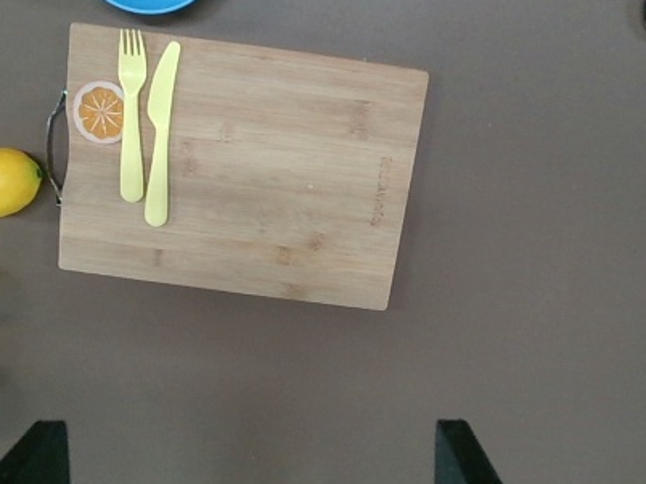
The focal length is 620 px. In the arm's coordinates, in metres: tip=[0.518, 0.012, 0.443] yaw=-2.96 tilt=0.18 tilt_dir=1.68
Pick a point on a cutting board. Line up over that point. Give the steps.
Cutting board: pixel (293, 143)
Spot straight below the gripper: (286, 141)
Error right in the picture ≈ 0.007 m
Error up in the picture ≈ -0.003 m
Picture right, in the arm's axes = (cos(yaw), sin(yaw)) = (cos(-2.96), sin(-2.96)) = (-0.984, -0.181)
Picture up, in the arm's axes = (-sin(yaw), cos(yaw)) = (0.181, -0.984)
Move = error right × picture right + error up × picture up = 0.007 × (-0.984, -0.181) + (-0.003) × (0.181, -0.984) = (-0.007, 0.002) m
Target = tip + move = (0.518, 0.012) + (-0.007, 0.002) = (0.511, 0.014) m
Length of the move = √((-0.007)² + 0.002²) = 0.007 m
Lined up before moving (within 0.02 m)? 0.007 < 0.02, so yes
